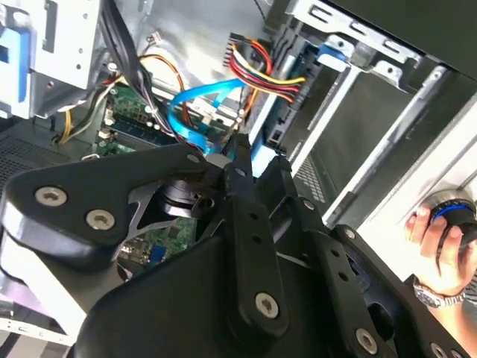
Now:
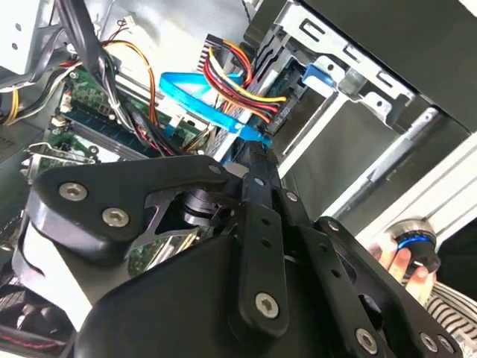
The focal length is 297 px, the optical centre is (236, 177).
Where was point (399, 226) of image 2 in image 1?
[434, 197]
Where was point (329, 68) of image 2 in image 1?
[340, 45]
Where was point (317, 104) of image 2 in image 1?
[333, 79]
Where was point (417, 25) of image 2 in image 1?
out of view
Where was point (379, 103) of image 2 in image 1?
[390, 70]
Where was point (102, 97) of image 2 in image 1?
[139, 107]
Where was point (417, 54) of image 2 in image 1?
[417, 19]
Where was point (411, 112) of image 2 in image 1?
[420, 73]
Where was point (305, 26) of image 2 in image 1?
[314, 11]
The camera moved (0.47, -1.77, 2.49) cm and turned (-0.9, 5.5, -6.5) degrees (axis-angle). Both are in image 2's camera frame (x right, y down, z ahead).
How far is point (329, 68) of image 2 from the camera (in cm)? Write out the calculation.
Match in image 1: (340, 45)
Lens distortion: small
Corrected for the turn = (340, 45) rotated by (0.9, -5.5, 6.5) degrees = (324, 54)
Disparity in y = 54 - 68 = -14 px
Pixels from centre = 54 - 177 = -123 px
Depth = (focal length · move down - pixels from centre · move ahead) / disparity = (297 · (-1.77) - (-123) · 2.49) / (-14) = (-525.69 - (-306.27)) / (-14) = -219.42 / (-14) = 15.7 cm
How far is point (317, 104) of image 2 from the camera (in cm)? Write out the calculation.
Match in image 1: (333, 79)
Lens distortion: small
Corrected for the turn = (333, 79) rotated by (0.9, -5.5, 6.5) degrees = (313, 86)
Disparity in y = 86 - 104 = -18 px
Pixels from centre = 86 - 177 = -91 px
Depth = (focal length · move down - pixels from centre · move ahead) / disparity = (297 · (-1.77) - (-91) · 2.49) / (-18) = (-525.69 - (-226.59)) / (-18) = -299.1 / (-18) = 16.6 cm
